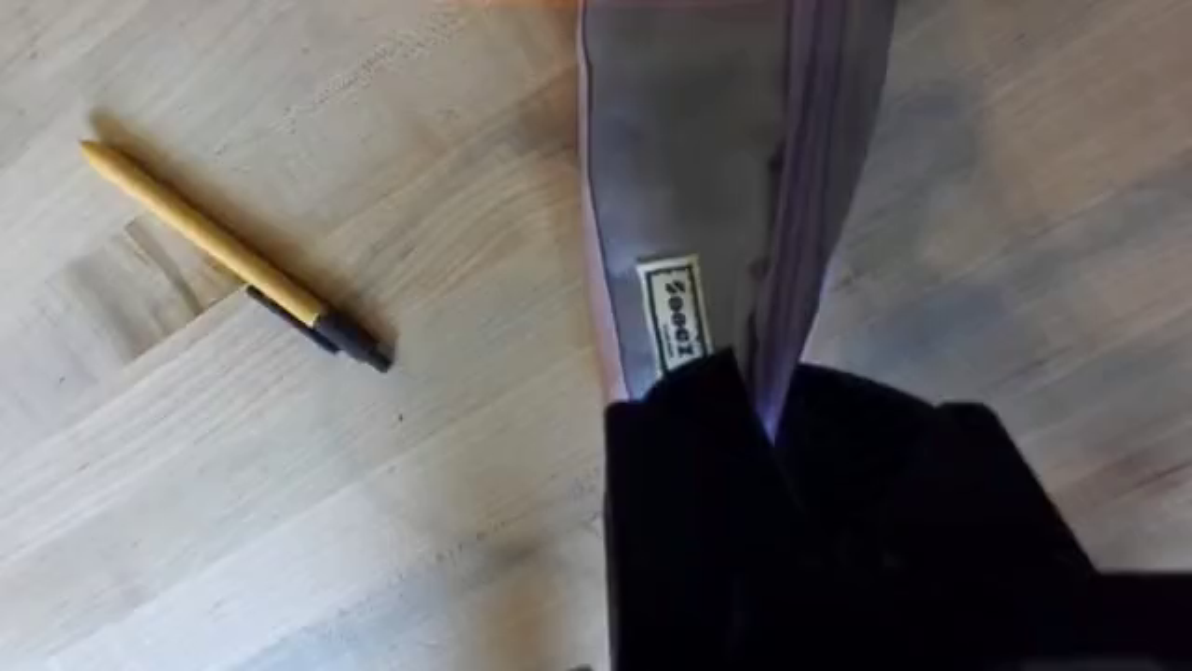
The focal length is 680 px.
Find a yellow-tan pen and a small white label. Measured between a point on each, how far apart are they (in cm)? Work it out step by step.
Yellow-tan pen: pixel (230, 256), depth ≈ 26.6 cm
Small white label: pixel (675, 312), depth ≈ 22.3 cm
Offset in the image plane ≈ 17.1 cm
Depth offset = 26.6 − 22.3 = 4.3 cm
Straight-line distance = √(offset in the image plane² + depth offset²) = √(17.1² + 4.3²) = 17.6 cm
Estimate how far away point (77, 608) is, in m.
0.310
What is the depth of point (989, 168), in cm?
24.7
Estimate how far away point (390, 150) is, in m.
0.264
